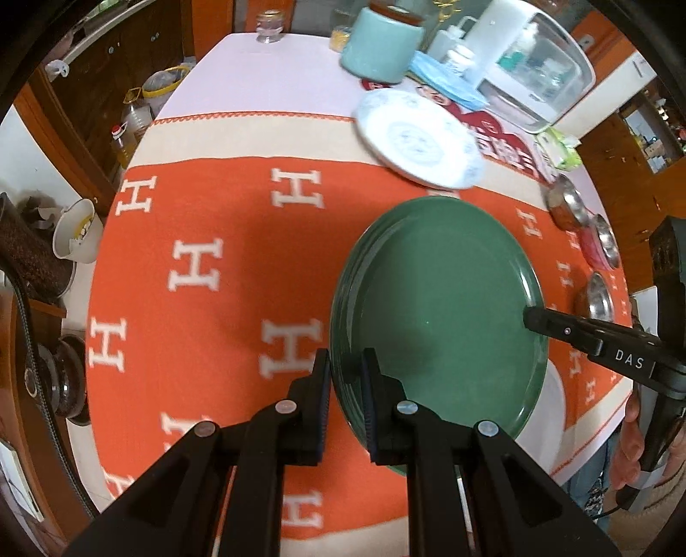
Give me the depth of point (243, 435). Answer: 6.9 centimeters.
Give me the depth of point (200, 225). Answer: 20.6 centimeters.
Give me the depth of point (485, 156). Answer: 33.9 centimeters.
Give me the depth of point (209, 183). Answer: 21.7 centimeters.
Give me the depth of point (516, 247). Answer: 16.2 centimeters.
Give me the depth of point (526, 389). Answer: 15.0 centimeters.
